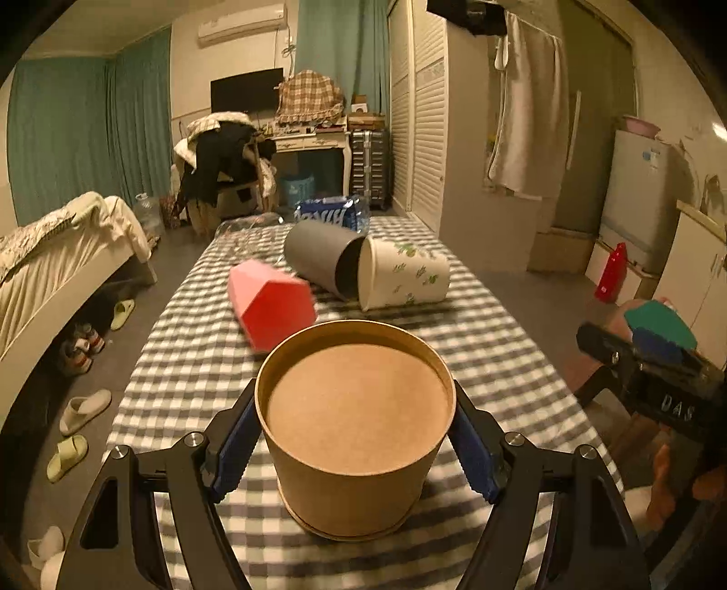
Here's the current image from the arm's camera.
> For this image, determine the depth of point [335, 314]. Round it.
0.28 metres
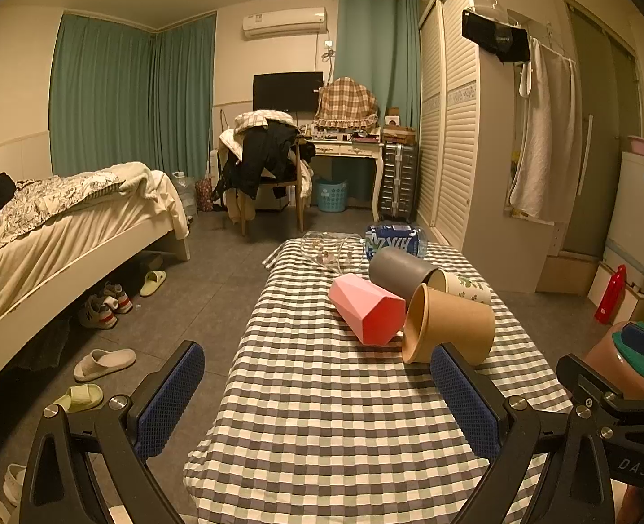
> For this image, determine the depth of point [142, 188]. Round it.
1.15 metres
